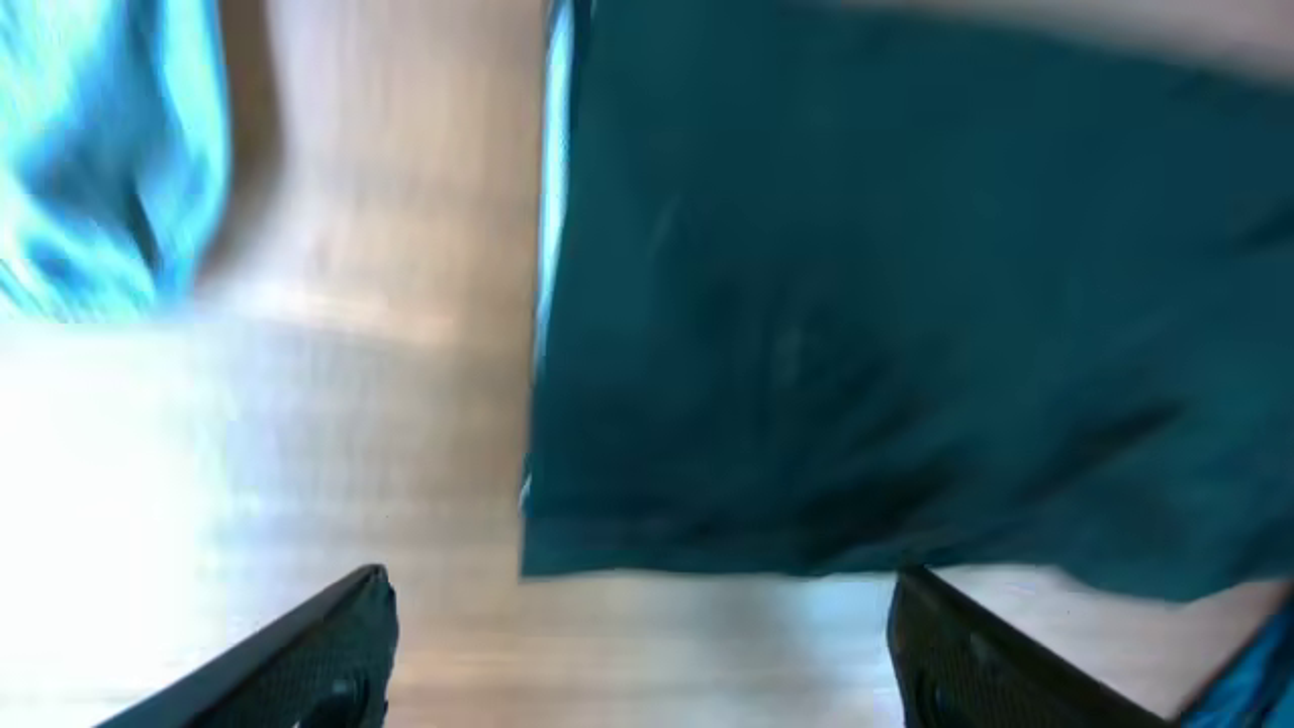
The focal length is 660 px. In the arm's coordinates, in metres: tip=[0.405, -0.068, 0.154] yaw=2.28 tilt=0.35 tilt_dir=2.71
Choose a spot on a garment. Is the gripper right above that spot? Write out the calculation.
Garment: at (918, 342)
Spot straight below the gripper: (507, 327)
Error right in the picture ~ 0.187 m
Error up in the picture ~ -0.019 m
Picture right, in the arm's axes = (cos(yaw), sin(yaw)) = (cos(2.28), sin(2.28)) = (-0.651, 0.759)
Picture up, in the arm's axes = (-sin(yaw), cos(yaw)) = (-0.759, -0.651)
Move = error right * picture right + error up * picture up = 0.187 * (-0.651, 0.759) + (-0.019) * (-0.759, -0.651) = (-0.107, 0.154) m
Target = tip + move = (0.405, -0.068) + (-0.107, 0.154) = (0.298, 0.086) m
Distance to move = sqrt((-0.107)**2 + 0.154**2) = 0.188 m
Lined up (within 0.02 m)? 0.188 >= 0.02, so no
